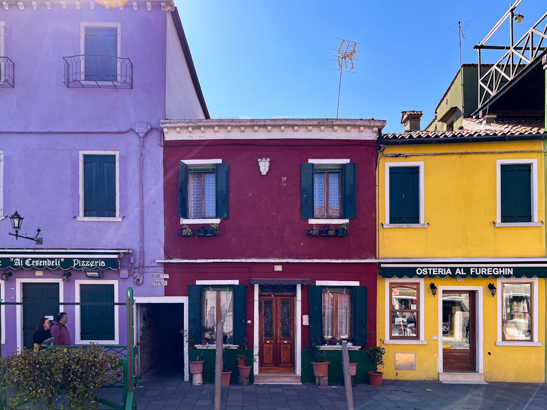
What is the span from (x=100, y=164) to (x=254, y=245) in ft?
15.8

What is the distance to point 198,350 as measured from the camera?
10672mm

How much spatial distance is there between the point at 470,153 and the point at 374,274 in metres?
4.27

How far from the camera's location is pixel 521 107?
13945 millimetres

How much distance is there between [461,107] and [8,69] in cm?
1711

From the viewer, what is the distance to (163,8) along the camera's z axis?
36.0ft

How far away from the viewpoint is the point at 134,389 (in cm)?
993

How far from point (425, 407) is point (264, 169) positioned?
6.95 metres

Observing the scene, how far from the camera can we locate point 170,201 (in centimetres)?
1092

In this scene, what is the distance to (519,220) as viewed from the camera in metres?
10.9

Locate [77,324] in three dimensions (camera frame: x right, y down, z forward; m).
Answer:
(-5.28, 3.24, 10.63)

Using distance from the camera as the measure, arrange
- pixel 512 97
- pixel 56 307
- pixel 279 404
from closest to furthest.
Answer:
pixel 279 404 < pixel 56 307 < pixel 512 97

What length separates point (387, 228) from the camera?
11.0 meters

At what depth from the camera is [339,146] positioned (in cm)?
1097

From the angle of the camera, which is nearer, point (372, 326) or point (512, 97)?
point (372, 326)

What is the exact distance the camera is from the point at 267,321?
36.1 feet

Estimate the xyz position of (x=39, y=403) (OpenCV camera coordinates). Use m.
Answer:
(-4.30, 3.65, 7.25)

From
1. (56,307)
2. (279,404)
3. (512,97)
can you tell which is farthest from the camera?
(512,97)

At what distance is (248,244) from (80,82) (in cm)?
637

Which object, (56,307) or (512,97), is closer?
(56,307)

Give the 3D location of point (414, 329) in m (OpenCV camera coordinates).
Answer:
(3.92, 3.48, 10.96)

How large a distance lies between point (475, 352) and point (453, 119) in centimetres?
1170
